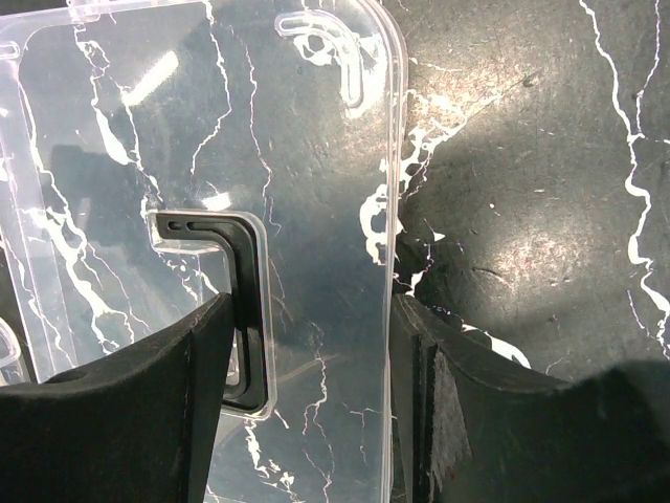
1. From the camera, how far is the surface at x=446, y=451 (cm)? Digits only.
7.8
2. Which is at a greater distance from the camera, the surface at x=15, y=256 or the surface at x=147, y=449?
surface at x=15, y=256
3. Tell me how far into the scene the surface at x=233, y=24 sits, measured from the camera. In cm, please. Digits only.
15.7
4. I want to know how far the surface at x=169, y=258 is from the camera. In cm, please. Digits only.
18.9
5. Work out how far the surface at x=449, y=216 is from the camera's viewpoint. In cm, please. Digits only.
15.4
6. What's the camera's distance to the surface at x=310, y=353 (cm)? Digits only.
18.2
